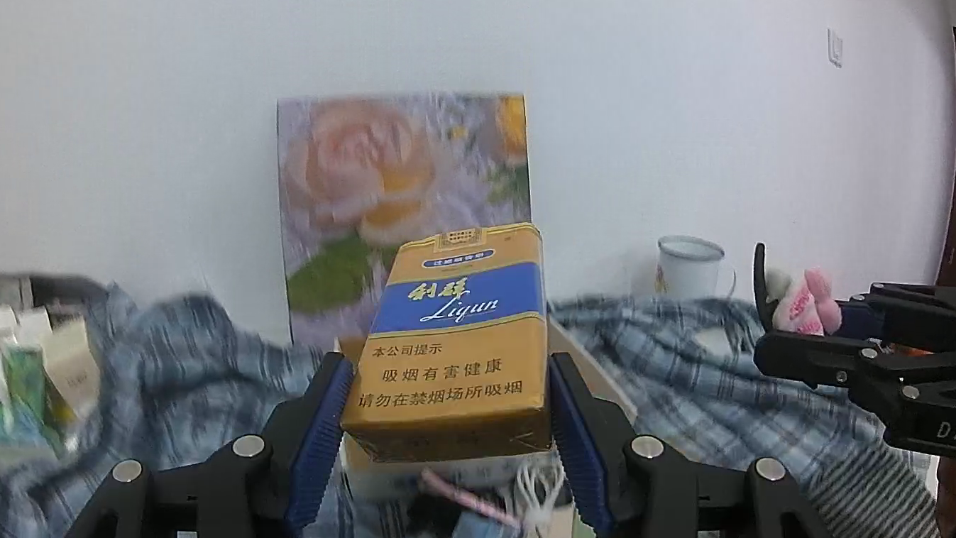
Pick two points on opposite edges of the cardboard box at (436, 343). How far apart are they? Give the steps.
True size ≈ 5.0 cm
Edges: (364, 346), (546, 339)
Size in the image = √((546 - 364)² + (346 - 339)²) = 182 px
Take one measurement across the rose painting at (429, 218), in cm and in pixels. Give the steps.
True size ≈ 29.7 cm
Edges: (282, 225), (529, 214)
Size in the image = √((529 - 282)² + (225 - 214)²) = 247 px
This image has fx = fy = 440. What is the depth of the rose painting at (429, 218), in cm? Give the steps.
Distance = focal length · true size / size in the image = 440 · 29.7 / 247 = 52.9 cm
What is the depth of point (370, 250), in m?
0.50
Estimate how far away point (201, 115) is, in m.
0.45
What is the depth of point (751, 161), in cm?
69.5
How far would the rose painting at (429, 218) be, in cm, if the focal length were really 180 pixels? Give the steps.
Distance = focal length · true size / size in the image = 180 · 29.7 / 247 = 21.6 cm
